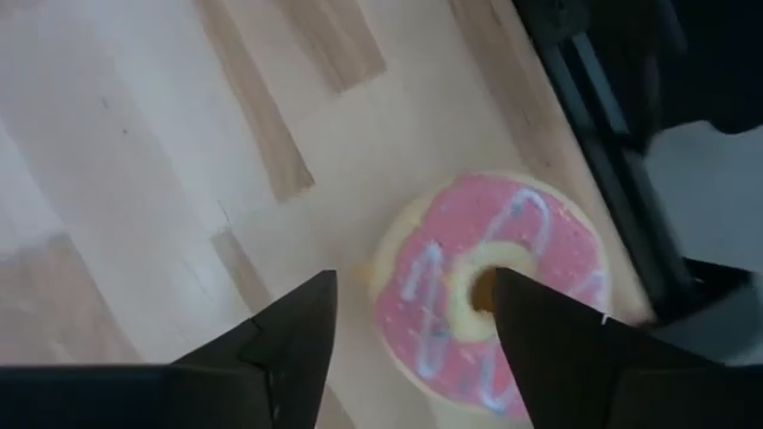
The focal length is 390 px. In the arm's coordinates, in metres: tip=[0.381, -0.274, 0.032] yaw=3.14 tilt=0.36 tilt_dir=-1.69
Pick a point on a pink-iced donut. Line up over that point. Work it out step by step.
Pink-iced donut: at (495, 297)
Spot straight below the gripper: (415, 280)
Error right in the picture ≈ 0.020 m
Error up in the picture ≈ -0.003 m
Picture right, in the arm's axes = (cos(yaw), sin(yaw)) = (cos(3.14), sin(3.14)) = (-1.000, 0.002)
Picture up, in the arm's axes = (-sin(yaw), cos(yaw)) = (-0.002, -1.000)
Move = error right * picture right + error up * picture up = 0.020 * (-1.000, 0.002) + (-0.003) * (-0.002, -1.000) = (-0.020, 0.003) m
Target = tip + move = (0.381, -0.274) + (-0.020, 0.003) = (0.361, -0.271) m
Length of the move = sqrt((-0.020)^2 + 0.003^2) = 0.02022 m
Already lined up (within 0.02 m)? 0.02022 >= 0.02, so no
